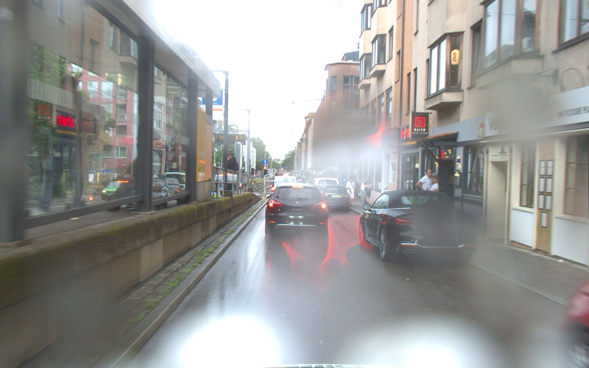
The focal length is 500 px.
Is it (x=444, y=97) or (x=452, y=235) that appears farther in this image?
(x=444, y=97)

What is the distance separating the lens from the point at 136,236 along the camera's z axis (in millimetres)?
5995

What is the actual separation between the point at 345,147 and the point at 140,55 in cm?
6477

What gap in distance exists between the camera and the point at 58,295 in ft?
13.6

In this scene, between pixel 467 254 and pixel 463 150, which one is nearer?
pixel 467 254

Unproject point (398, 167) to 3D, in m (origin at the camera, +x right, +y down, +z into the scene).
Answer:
(4.98, -0.63, 24.71)

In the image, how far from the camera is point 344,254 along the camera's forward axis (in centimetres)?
1066

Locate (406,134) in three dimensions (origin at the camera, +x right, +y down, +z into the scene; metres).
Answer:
(5.01, -2.06, 23.19)

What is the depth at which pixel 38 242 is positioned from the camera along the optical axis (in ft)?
12.6

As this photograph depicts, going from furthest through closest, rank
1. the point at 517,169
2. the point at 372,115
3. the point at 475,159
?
1. the point at 372,115
2. the point at 475,159
3. the point at 517,169

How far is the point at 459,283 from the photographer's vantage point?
9262 millimetres

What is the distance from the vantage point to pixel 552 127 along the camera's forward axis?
10665 mm

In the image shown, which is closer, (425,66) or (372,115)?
(425,66)

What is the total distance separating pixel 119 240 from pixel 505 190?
11379 millimetres

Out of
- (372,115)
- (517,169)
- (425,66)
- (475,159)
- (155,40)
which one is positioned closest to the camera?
(155,40)

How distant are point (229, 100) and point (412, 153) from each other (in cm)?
945

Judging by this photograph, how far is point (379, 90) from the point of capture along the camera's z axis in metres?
31.1

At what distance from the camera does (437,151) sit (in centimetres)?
1877

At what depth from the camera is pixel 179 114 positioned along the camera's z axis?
9.23 metres

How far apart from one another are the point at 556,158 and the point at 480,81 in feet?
12.0

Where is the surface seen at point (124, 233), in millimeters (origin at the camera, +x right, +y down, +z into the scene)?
(-1941, 558, 5488)

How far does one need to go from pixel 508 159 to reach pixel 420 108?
8875 mm

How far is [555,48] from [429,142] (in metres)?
7.22
